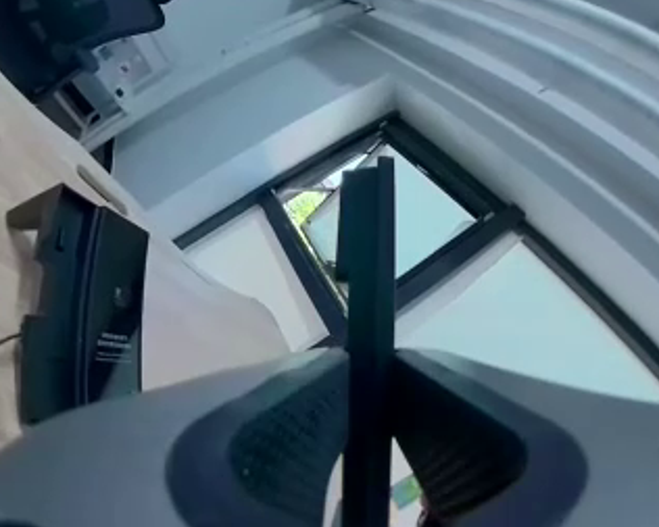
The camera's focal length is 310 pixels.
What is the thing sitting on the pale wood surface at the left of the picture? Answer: A black box-like object
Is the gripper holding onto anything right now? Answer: The gripper's dark fingers look closed together, with nothing clearly held between them.
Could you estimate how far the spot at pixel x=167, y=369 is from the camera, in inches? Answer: 15.5
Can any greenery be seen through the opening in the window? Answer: Yes, a little
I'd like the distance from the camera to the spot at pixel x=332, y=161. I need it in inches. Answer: 63.2
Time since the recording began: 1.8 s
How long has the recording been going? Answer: 1.8 seconds
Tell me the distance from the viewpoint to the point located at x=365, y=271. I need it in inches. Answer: 4.3
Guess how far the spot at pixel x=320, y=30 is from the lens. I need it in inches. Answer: 68.1
